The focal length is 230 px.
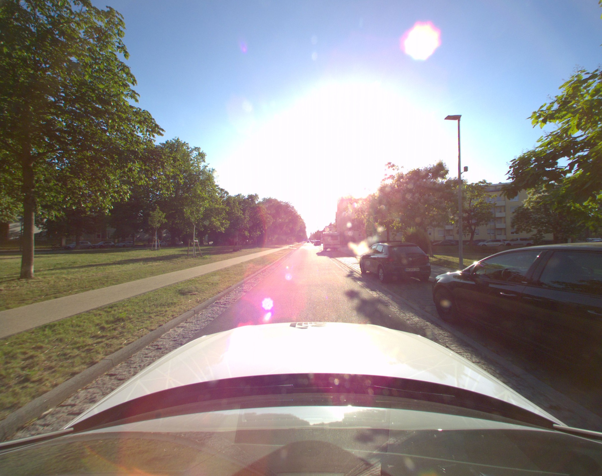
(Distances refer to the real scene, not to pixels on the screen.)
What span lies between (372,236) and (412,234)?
143ft

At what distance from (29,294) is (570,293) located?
33.6ft

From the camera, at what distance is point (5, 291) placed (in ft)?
18.6

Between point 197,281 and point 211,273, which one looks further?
point 211,273

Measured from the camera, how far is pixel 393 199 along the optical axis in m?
13.6

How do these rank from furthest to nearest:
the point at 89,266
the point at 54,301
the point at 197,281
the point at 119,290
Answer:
1. the point at 89,266
2. the point at 197,281
3. the point at 119,290
4. the point at 54,301

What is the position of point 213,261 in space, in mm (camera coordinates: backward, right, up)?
(-15423, -6310, -1683)

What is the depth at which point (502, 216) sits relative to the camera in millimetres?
56014

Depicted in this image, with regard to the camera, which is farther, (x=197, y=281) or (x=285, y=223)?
(x=285, y=223)

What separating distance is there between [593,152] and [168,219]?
46.4 meters

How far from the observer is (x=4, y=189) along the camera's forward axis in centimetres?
723

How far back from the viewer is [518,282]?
9.19ft

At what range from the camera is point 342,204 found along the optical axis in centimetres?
6899

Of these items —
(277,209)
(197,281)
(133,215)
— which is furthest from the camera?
(277,209)

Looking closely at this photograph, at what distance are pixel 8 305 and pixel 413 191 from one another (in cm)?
1716

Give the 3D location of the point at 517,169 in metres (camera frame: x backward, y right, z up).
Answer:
(-8.00, 7.56, 2.34)

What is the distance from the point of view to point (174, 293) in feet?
20.5

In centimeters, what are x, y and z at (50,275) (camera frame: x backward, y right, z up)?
(-871, -986, -147)

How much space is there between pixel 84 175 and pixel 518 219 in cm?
5105

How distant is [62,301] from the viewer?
5193 mm

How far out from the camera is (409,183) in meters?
13.2

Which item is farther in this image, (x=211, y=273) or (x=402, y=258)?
(x=211, y=273)

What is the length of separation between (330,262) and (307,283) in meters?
9.00
